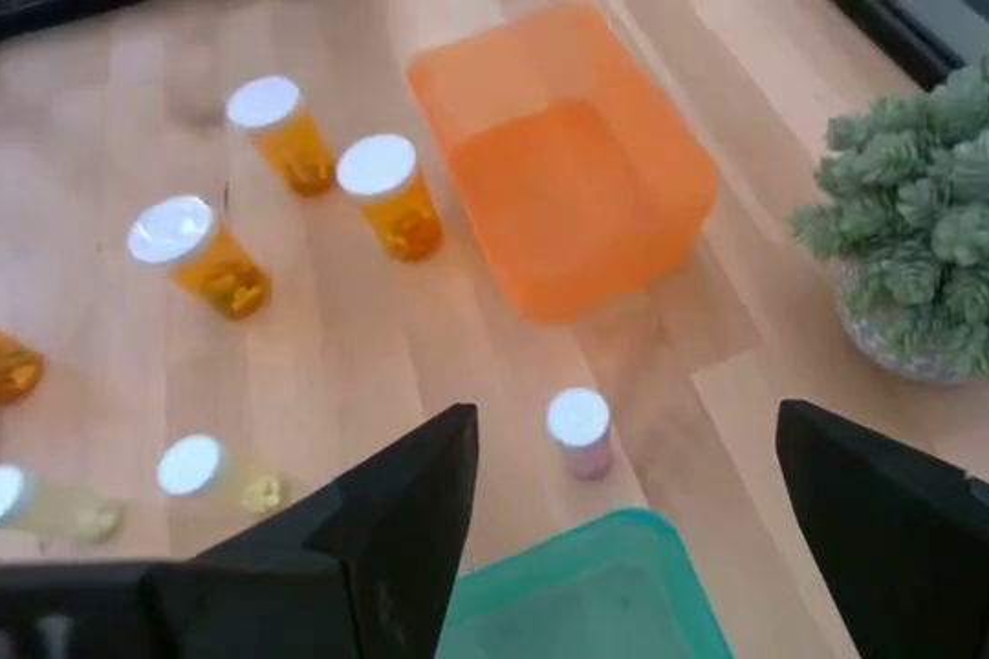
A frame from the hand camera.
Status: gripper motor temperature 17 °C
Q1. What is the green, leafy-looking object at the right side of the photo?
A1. It is a succulent-like plant in a round pot.

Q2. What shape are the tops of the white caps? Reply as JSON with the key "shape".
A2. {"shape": "round"}

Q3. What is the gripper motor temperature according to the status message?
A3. The gripper motor temperature is 17 °C.

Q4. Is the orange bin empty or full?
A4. The orange bin looks empty.

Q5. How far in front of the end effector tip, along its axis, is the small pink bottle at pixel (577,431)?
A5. 0.121 m

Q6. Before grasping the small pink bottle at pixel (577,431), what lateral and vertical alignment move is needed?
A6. left by 0.010 m / down by 0.071 m

